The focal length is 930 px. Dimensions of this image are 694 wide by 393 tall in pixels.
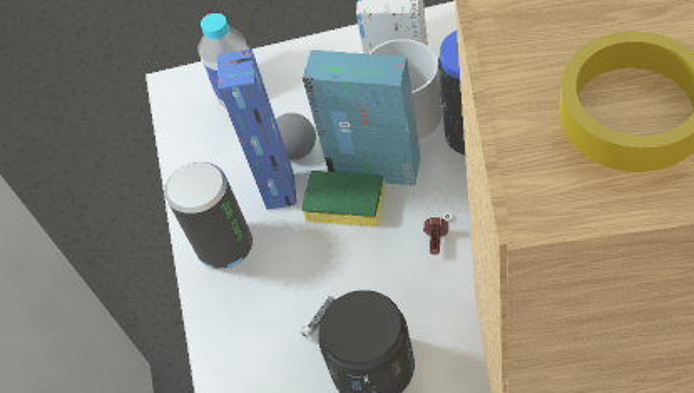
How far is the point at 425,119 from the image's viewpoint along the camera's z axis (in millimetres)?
1131

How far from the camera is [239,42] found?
115.9cm

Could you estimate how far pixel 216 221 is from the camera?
1.011 meters

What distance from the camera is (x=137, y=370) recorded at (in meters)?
1.800

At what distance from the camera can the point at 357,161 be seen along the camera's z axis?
3.602 feet

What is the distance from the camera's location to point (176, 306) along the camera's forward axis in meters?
1.971
